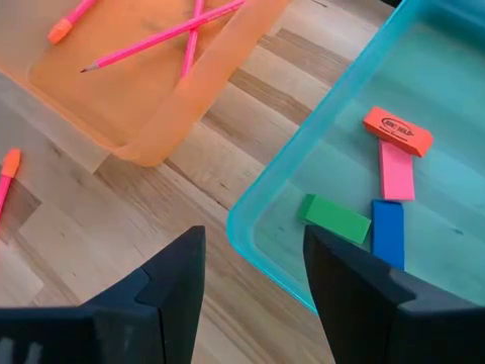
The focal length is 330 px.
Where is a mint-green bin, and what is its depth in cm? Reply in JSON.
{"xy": [464, 192], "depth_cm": 24.0}
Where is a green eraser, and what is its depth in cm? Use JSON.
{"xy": [333, 218], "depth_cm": 23.8}
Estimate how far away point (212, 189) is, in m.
0.26
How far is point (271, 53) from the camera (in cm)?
28.8
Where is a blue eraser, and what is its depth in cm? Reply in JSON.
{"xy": [387, 233], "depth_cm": 23.0}
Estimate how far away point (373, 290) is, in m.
0.07
